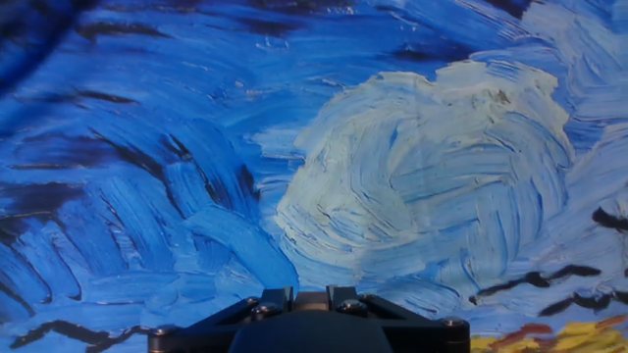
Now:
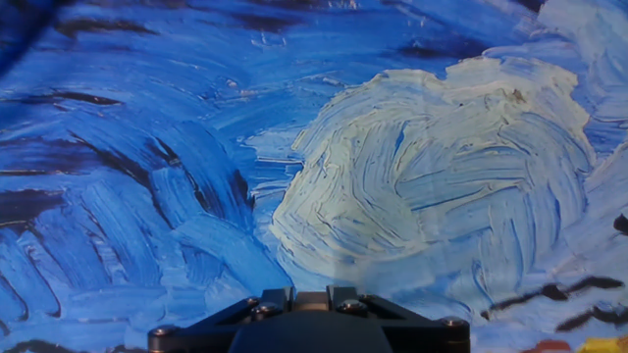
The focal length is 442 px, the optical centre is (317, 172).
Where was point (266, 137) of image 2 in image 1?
[270, 134]
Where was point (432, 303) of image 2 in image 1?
[423, 288]
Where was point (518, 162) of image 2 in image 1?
[503, 158]
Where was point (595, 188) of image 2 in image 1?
[574, 183]
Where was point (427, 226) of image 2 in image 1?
[419, 218]
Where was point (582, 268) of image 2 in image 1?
[563, 257]
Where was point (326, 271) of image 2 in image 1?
[325, 258]
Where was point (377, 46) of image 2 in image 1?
[373, 51]
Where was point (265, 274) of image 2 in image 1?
[269, 260]
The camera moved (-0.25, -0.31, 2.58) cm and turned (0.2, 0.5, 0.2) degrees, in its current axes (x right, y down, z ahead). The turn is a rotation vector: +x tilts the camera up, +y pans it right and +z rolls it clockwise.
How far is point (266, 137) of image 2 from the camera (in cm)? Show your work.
Match in image 1: (270, 134)
Lens distortion: small
With the camera's turn undone = (270, 134) rotated by (-0.2, -0.5, -0.2) degrees = (266, 136)
Parallax in y = 136 - 137 = -1 px, too small to triangulate
Depth by eye ≈ 30.5 cm
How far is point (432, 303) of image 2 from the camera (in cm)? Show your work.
Match in image 1: (423, 288)
Lens distortion: small
With the camera's turn undone = (423, 288) rotated by (-0.2, -0.5, -0.2) degrees = (419, 289)
Parallax in y = 289 - 303 = -14 px
Pixels from centre = 289 - 172 = 117 px
Depth = (focal length * move down - pixels from centre * move ahead) / parallax = (442 * (-0.31) - 117 * 2.58) / (-14) = (-137.02 - 301.86) / (-14) = -438.88 / (-14) = 31.3 cm
